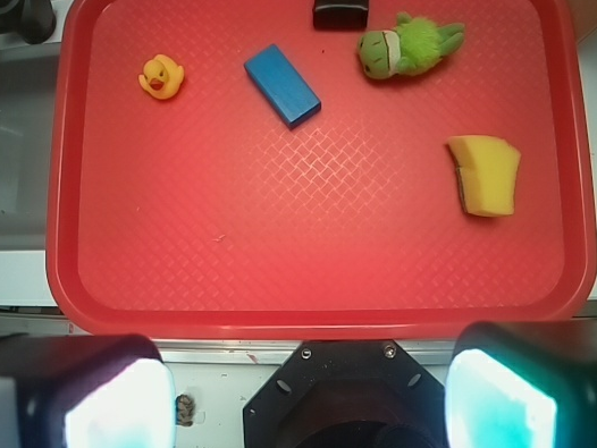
> What distance is the tray located at 327,315 from the camera at?
A: 5.5 inches
B: 10.8 inches
B
> How far off is pixel 229,366 from whoever took this picture?
A: 11.2 inches
B: 7.2 inches
A
> I'd like to know the distance between the blue block located at 283,85 and the tray located at 327,315.
A: 3.6 inches
B: 7.0 inches
C: 13.4 inches
B
